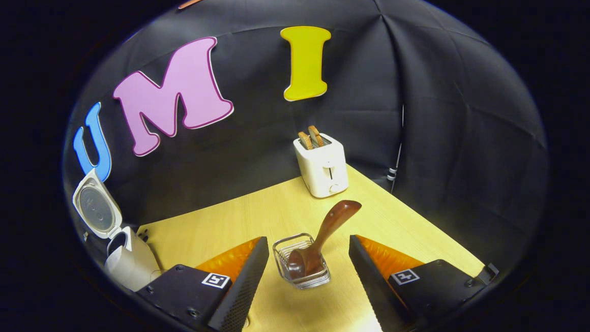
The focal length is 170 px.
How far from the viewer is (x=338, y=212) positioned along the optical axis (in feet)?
0.551

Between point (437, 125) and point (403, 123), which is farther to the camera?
point (403, 123)

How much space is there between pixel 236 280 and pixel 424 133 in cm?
65.9

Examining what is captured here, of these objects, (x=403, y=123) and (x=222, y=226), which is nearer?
(x=222, y=226)

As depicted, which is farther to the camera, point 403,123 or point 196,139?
point 403,123

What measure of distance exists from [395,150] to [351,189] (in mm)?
336

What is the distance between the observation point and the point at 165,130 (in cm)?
34.8

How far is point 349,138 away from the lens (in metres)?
0.612

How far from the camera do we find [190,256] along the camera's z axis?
349mm

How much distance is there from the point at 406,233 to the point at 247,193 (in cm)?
56.0

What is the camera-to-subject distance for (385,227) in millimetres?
325

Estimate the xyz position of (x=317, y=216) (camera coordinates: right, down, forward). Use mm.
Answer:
(61, 160, 433)

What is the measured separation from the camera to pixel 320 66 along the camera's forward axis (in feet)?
1.423

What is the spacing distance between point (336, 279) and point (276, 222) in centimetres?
25.5

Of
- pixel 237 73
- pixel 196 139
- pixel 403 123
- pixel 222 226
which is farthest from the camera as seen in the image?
pixel 403 123

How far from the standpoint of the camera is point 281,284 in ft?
0.830

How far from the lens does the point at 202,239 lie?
1.377 feet

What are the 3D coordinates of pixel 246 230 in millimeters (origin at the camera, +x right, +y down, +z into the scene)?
(-145, 216, 435)

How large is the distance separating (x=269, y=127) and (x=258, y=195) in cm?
28.6

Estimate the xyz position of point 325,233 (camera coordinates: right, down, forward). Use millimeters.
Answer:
(38, 97, 187)

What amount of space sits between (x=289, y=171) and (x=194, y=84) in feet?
1.583

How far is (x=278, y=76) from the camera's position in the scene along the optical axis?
1.354 feet

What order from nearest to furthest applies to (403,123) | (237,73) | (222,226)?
1. (237,73)
2. (222,226)
3. (403,123)
